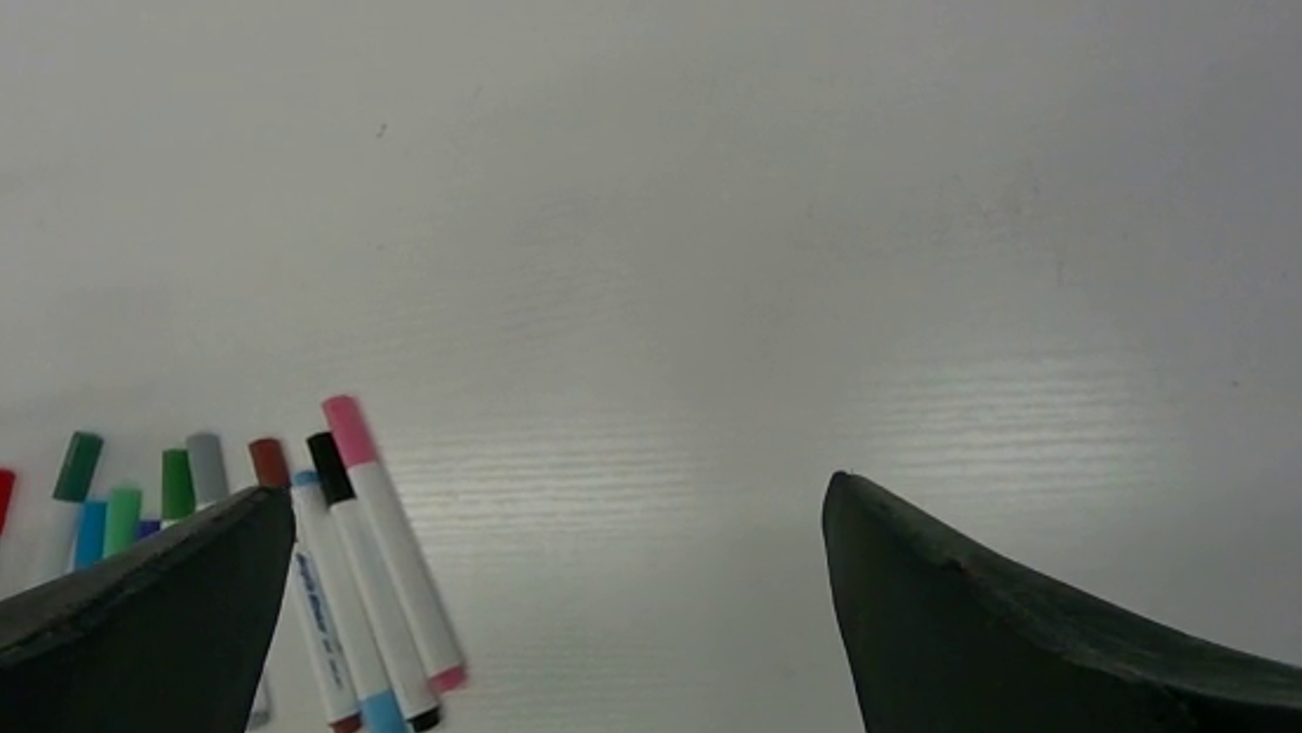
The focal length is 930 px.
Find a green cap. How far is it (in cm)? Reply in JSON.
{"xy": [83, 449], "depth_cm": 40.6}
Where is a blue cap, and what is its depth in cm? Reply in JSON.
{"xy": [386, 727], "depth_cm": 34.8}
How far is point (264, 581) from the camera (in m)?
0.138
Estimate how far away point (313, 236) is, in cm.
39.2
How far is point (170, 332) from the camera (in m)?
0.406
